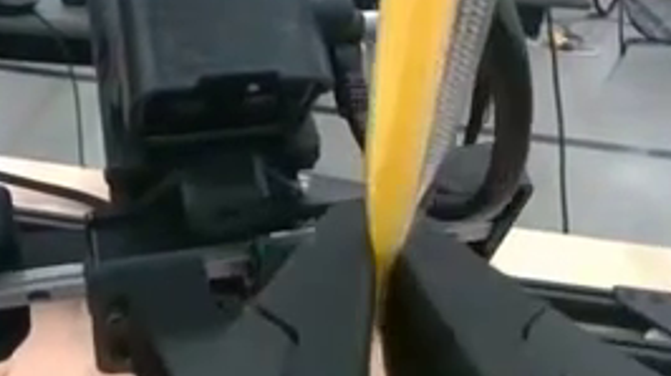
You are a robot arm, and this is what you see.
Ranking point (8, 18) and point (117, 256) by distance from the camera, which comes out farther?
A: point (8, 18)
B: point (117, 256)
A: point (8, 18)
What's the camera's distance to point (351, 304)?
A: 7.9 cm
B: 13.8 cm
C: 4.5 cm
A: 7.9 cm
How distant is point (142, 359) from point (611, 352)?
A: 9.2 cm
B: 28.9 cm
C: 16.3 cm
C: 16.3 cm
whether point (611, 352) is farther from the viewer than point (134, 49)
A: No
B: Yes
A: No
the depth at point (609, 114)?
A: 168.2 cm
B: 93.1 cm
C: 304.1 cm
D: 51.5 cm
C: 304.1 cm
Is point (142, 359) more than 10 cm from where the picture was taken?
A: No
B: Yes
B: Yes
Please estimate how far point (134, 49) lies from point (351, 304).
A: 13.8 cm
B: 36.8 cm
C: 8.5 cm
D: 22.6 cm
A: 13.8 cm
